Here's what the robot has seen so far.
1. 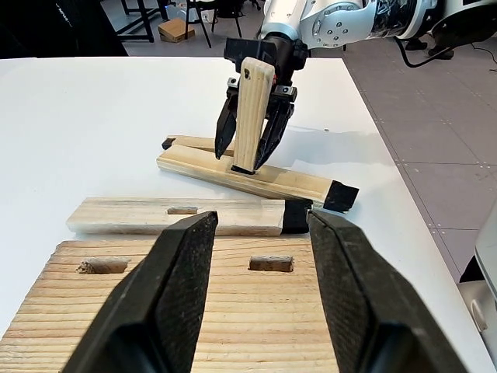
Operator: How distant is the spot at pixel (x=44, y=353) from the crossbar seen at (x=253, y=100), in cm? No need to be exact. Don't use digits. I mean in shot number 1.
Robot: Twenty-five centimetres
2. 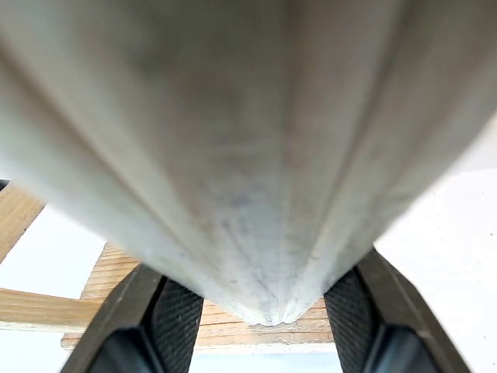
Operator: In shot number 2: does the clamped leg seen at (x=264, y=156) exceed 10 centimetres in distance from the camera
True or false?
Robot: False
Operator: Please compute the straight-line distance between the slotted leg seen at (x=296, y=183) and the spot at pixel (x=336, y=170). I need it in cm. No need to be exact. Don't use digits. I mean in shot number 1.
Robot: Seven centimetres
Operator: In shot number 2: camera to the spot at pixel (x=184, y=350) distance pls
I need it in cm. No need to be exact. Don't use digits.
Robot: Seven centimetres
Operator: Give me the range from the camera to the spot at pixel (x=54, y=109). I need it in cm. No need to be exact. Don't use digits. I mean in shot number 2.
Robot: Four centimetres
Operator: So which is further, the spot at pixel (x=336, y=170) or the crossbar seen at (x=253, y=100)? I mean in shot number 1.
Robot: The spot at pixel (x=336, y=170)
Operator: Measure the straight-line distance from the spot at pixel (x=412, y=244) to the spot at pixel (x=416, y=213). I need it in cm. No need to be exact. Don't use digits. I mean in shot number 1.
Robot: Four centimetres
